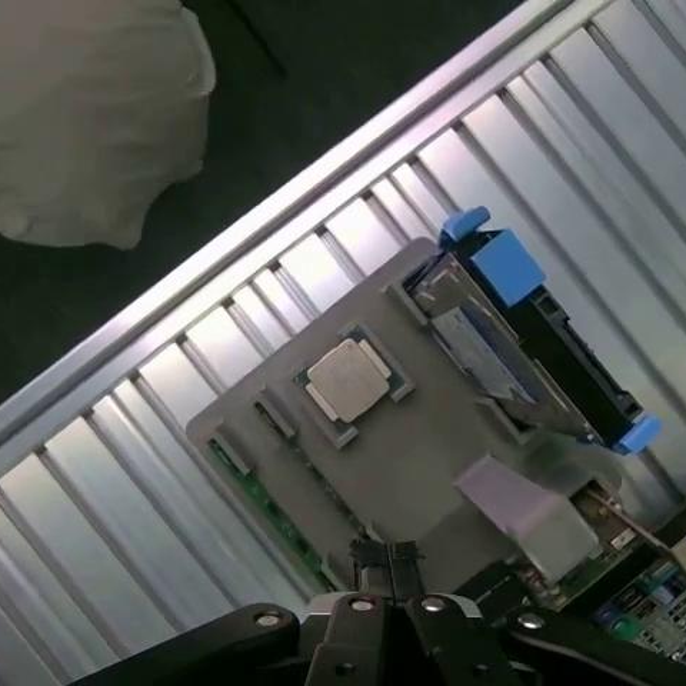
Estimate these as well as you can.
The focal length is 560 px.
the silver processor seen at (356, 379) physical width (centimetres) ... 5
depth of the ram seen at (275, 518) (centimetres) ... 35
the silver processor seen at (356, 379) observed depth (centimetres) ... 36
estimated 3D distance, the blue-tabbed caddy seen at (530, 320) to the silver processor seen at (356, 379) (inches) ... 6
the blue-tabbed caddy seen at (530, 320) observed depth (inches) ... 9
